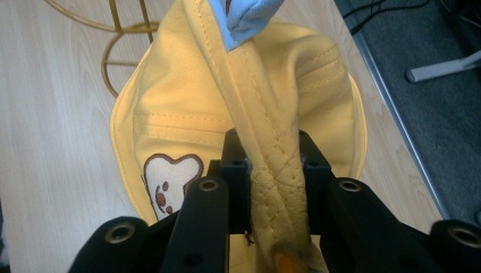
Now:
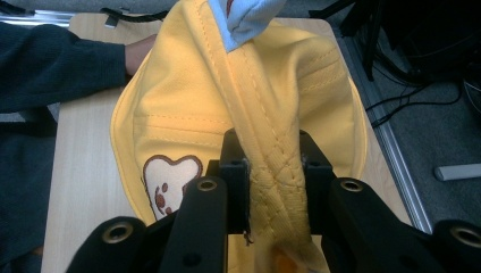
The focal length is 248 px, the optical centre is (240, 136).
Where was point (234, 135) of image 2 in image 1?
moved
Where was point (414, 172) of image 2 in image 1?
[387, 78]
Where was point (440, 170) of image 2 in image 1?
[412, 72]
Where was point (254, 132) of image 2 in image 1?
moved
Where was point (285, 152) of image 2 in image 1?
moved
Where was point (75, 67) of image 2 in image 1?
out of view
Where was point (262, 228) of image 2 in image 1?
moved
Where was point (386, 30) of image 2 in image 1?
out of view
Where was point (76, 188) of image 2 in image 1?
[14, 84]
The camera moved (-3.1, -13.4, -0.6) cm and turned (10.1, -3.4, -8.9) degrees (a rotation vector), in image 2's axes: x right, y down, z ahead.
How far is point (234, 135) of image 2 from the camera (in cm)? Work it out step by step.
Match in image 1: it moved, so can't triangulate
Depth by eye: about 10.2 cm
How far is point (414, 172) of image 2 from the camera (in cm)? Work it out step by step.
Match in image 1: (387, 78)
Lens distortion: small
Without the rotation = (387, 78) rotated by (-10.1, 3.4, 8.9) degrees = (409, 146)
Disparity in y = 146 - 172 = -26 px
Pixels from centre = 146 - 136 = 10 px
Depth = (focal length * move down - pixels from centre * move ahead) / disparity = (248 * (-13.4) - 10 * (-0.6)) / (-26) = (-3323.2 - (-6)) / (-26) = -3317.2 / (-26) = 127.6 cm
